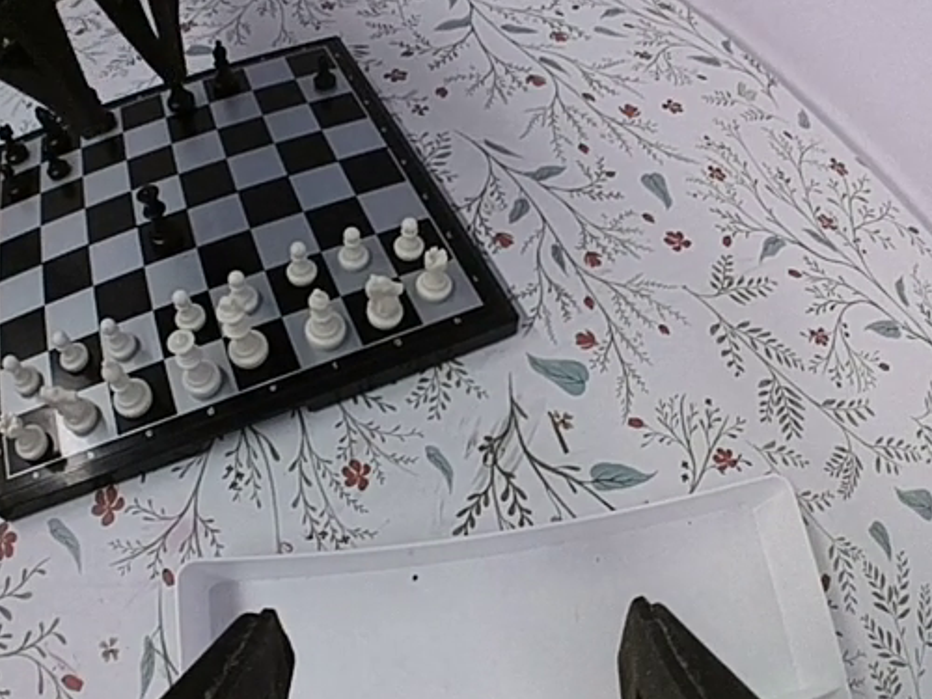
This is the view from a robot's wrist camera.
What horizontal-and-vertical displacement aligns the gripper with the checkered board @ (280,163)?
Shift it 9.8 cm left and 1.4 cm up.

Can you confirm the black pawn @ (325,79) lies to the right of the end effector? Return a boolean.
false

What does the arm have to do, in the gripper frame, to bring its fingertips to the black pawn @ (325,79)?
You'd move 8.0 cm left, 6.0 cm up and 37.9 cm forward.

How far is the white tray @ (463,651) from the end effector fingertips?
17.0 cm from the fingertips.

